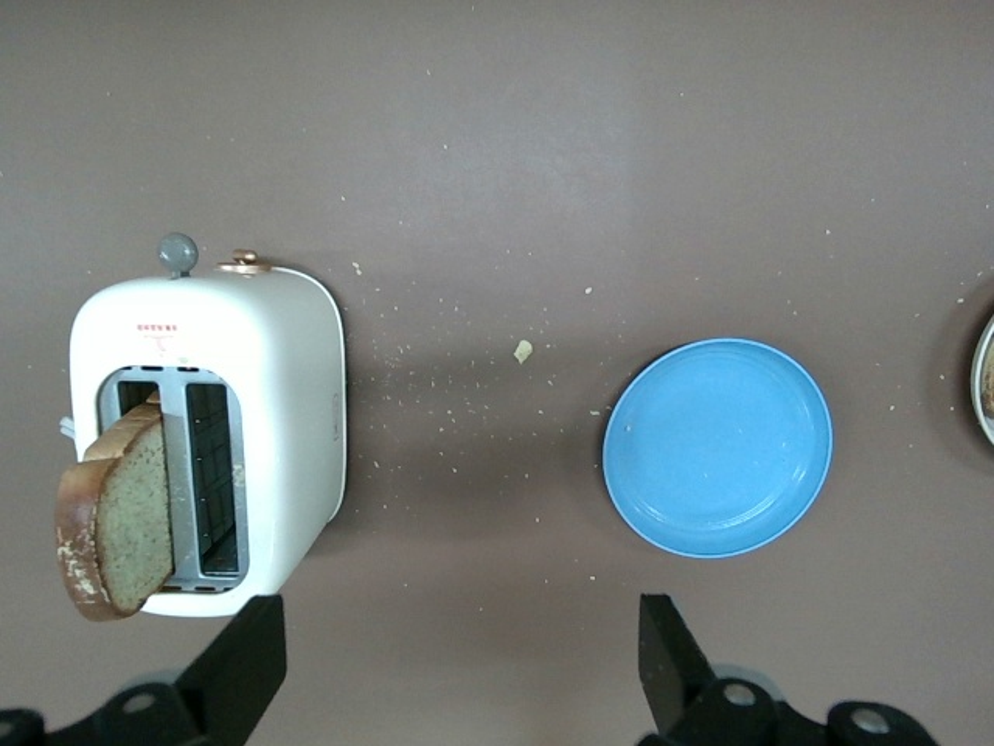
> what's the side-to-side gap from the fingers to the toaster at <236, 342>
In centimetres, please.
Should be 14.8 centimeters left.
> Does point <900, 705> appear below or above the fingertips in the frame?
In the frame, point <900, 705> is below the fingertips.
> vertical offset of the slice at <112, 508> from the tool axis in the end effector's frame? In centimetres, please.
Move 2.1 centimeters down.
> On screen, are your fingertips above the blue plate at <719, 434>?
No.
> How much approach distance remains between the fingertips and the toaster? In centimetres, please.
Approx. 19.9 centimeters.
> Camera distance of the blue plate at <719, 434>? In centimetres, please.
About 53.2 centimeters from the camera.
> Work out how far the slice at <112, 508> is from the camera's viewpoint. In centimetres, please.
Depth: 32.0 centimeters.
